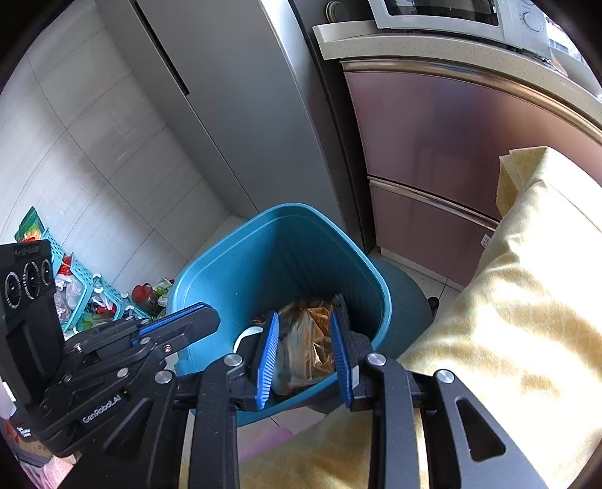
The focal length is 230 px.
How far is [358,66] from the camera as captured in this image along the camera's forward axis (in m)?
0.329

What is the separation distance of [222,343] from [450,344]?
0.878ft

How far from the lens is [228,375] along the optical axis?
0.071m

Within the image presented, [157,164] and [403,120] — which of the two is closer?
[403,120]

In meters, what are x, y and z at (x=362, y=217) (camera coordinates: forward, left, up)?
(0.727, -0.195, 0.141)

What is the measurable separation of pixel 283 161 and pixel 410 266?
0.571 m

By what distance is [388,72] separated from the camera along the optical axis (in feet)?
0.992

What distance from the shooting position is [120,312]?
34.04 inches

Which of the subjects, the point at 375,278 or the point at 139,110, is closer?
the point at 375,278

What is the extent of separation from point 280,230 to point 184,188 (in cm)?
114.8

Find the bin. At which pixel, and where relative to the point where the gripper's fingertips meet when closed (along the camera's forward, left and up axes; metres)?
(211, 286), offset (0.147, 0.117, 0.004)

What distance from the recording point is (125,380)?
0.072m

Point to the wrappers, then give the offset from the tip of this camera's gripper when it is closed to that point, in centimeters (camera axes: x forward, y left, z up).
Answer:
[309, 338], offset (14.7, -0.7, -6.0)

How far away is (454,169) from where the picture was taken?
0.385 meters

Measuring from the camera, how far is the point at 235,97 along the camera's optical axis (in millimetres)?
485

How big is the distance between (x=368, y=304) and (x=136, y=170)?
4.098 feet

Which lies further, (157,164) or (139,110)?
(157,164)

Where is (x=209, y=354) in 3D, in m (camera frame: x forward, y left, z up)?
(0.234, 0.106, -0.107)

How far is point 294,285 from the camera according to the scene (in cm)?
34.1
